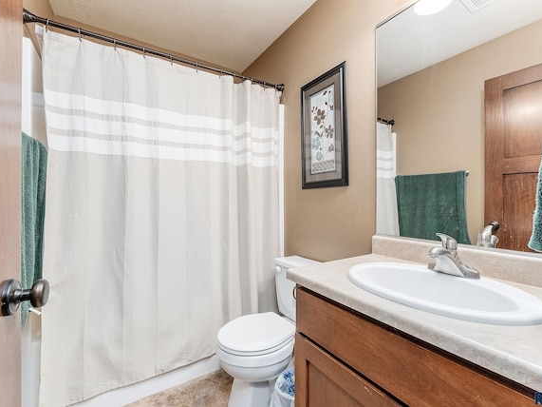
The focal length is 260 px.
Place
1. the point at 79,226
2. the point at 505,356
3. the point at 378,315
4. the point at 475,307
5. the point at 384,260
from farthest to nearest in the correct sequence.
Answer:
the point at 79,226 > the point at 384,260 > the point at 475,307 > the point at 378,315 > the point at 505,356

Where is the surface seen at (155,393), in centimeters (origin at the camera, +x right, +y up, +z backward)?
(-69, -113, -153)

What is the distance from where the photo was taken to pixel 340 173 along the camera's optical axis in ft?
4.83

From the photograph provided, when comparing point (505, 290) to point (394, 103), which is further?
point (394, 103)

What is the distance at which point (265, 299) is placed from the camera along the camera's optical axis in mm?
1897

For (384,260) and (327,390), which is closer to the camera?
(327,390)

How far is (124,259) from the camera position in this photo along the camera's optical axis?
143 cm

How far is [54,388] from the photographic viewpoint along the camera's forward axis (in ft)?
4.18

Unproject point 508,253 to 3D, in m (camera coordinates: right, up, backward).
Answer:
(0.79, -0.17, -0.84)

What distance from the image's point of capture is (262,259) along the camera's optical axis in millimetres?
1875

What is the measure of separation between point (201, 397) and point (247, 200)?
1218mm

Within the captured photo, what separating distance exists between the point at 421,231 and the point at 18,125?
4.45ft

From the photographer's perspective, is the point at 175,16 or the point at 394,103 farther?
the point at 175,16

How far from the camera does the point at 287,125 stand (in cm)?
192

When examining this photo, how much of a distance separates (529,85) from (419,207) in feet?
1.77

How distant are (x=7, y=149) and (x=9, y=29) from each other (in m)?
0.24

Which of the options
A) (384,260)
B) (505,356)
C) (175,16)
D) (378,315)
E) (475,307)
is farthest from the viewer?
(175,16)

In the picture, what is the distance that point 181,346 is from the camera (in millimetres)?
1585

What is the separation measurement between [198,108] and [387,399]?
1675 millimetres

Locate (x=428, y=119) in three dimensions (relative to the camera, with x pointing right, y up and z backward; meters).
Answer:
(0.68, 0.37, -1.10)

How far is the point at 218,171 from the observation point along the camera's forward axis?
172cm

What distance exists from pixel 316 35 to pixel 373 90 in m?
0.64

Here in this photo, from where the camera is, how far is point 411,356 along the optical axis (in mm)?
571
